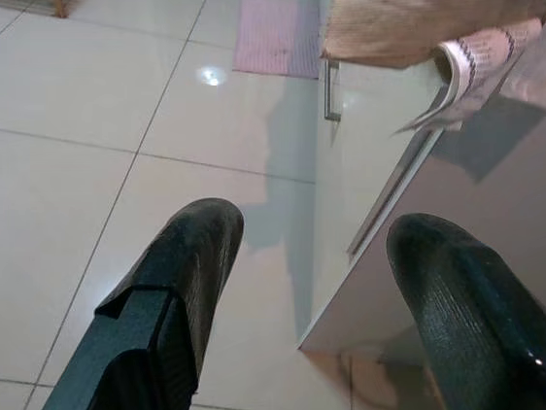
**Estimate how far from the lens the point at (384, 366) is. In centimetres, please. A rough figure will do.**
81 centimetres

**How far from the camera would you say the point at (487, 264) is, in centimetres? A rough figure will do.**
7 centimetres

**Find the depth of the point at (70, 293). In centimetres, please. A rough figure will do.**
79 centimetres

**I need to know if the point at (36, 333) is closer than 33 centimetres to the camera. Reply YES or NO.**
NO

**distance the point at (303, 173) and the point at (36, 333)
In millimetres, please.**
689 millimetres

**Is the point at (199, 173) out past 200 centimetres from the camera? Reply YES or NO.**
NO

